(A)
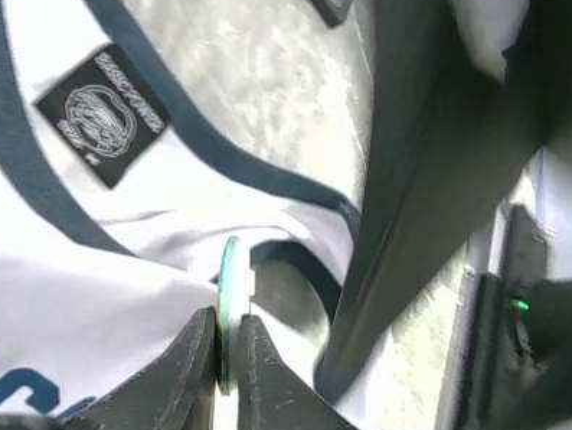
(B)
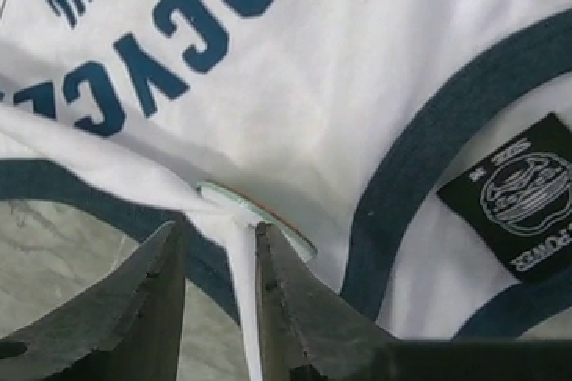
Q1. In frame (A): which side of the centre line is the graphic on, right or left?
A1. Left

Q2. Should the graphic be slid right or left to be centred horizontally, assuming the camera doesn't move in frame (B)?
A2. Left

